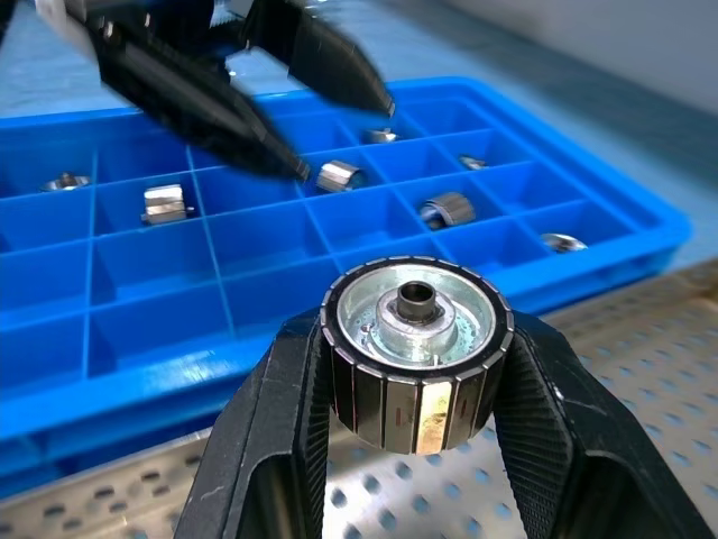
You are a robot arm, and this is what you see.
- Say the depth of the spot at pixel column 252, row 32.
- Roughly 0.185m
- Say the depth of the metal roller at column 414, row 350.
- Roughly 0.077m
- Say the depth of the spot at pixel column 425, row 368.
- Roughly 0.074m
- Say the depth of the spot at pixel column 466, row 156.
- Roughly 0.319m
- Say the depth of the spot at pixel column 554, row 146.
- Roughly 0.287m
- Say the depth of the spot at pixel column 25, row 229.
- Roughly 0.242m
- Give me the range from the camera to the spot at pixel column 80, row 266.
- Roughly 0.218m
